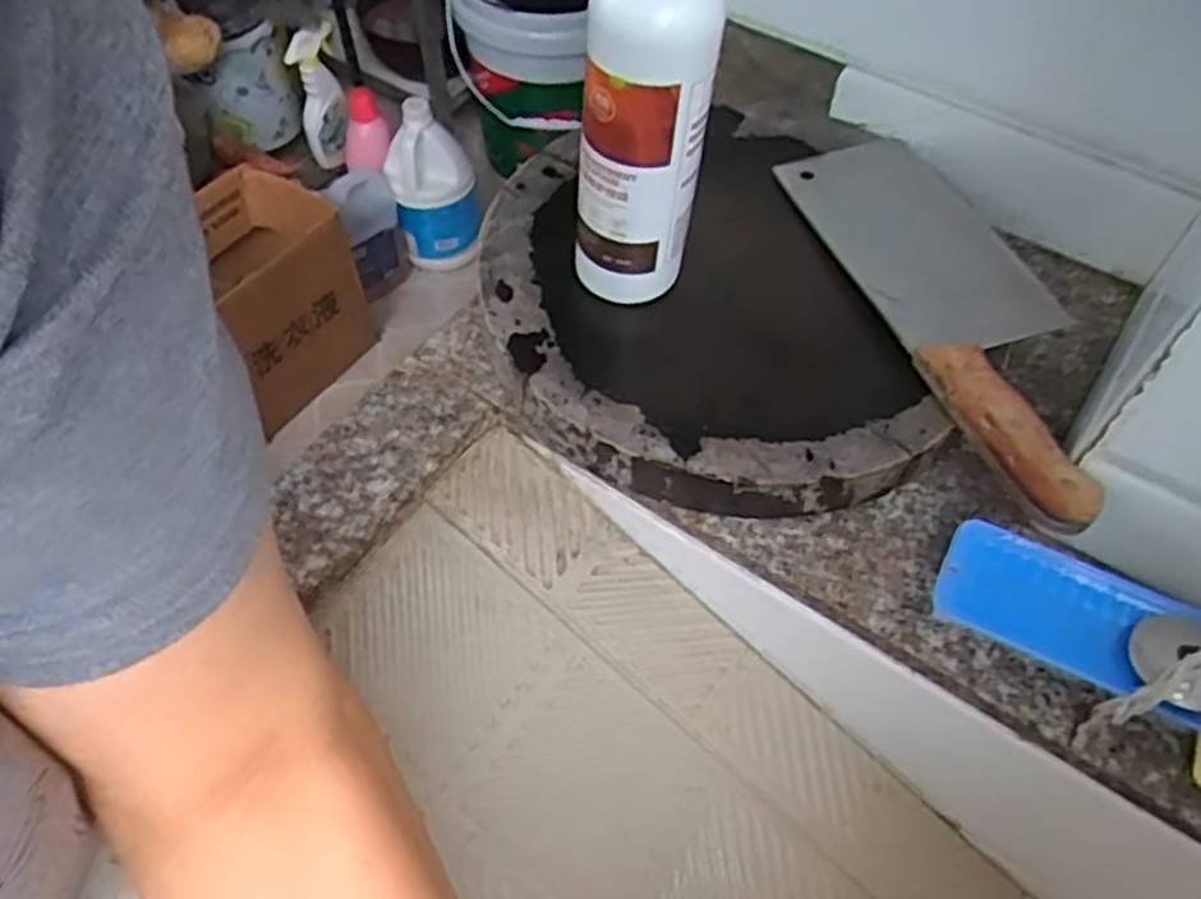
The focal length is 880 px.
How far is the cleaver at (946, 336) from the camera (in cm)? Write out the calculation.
Edge pixels: (829, 151), (1095, 520)
True size ≈ 27.4 cm
Size in the image = √((1095 − 829)² + (520 − 151)²) = 455 px
Depth = focal length × true size / size in the image = 880 × 27.4 / 455 = 53.0 cm
